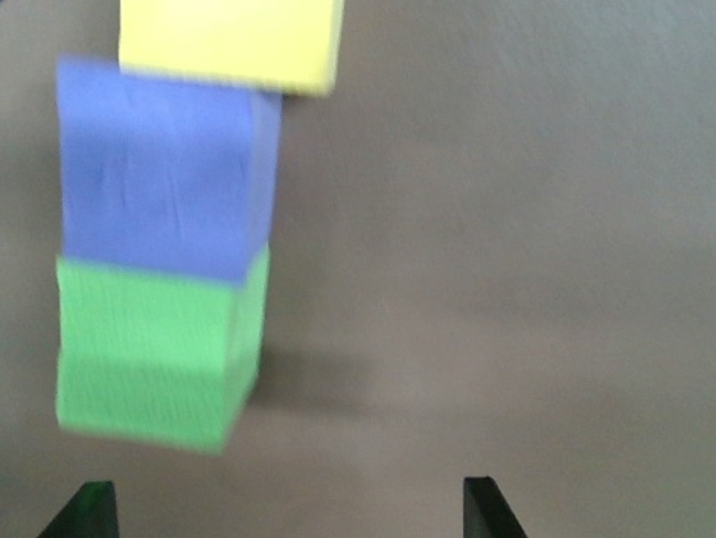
**Question:** If you measured straight from the green block seen at [156, 351] to the surface at [654, 503] with a ruler, what would you get?
**Answer:** 23.0 cm.

**Question:** Camera-wise, the surface at [316, 87] or the surface at [29, 165], which is closer?
**Answer:** The surface at [316, 87].

**Question:** Report the point-to-point distance between the purple block seen at [163, 166] and the surface at [421, 535].
**Answer:** 20.8 cm.

